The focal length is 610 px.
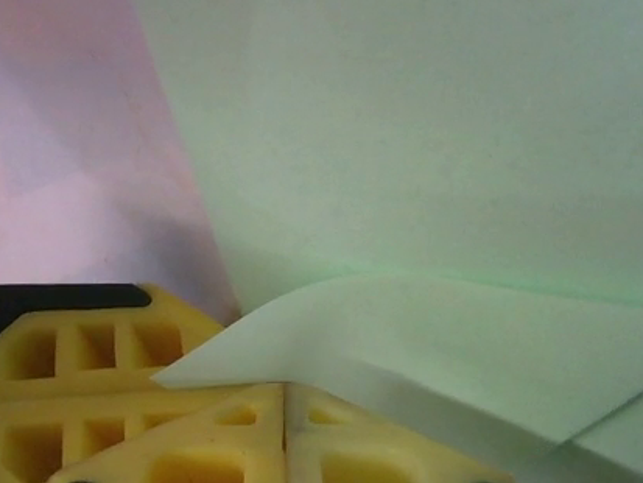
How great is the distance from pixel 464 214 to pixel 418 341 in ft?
0.070

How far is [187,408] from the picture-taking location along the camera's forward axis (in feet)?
0.358

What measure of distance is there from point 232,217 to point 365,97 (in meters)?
0.050

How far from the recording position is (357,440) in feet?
0.246

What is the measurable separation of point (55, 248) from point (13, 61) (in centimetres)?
7.5

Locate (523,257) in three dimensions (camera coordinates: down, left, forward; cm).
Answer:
(0.2, -2.7, 8.4)

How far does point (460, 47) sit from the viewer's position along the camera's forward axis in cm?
7.8

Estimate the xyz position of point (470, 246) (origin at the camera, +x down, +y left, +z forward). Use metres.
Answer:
(0.001, -0.021, 0.089)

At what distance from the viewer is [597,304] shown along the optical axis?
0.079m

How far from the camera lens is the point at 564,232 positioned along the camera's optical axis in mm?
78

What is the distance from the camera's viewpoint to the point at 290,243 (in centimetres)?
12.0

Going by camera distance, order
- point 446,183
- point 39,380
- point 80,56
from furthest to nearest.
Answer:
point 80,56
point 39,380
point 446,183

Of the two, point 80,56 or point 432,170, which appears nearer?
point 432,170

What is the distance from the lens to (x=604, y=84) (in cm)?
6.7

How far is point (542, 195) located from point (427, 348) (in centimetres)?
3.0

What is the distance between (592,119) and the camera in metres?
0.070

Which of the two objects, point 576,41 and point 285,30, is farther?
point 285,30

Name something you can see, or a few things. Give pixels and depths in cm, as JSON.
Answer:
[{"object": "sheet", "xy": [405, 337], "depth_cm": 9.6}]
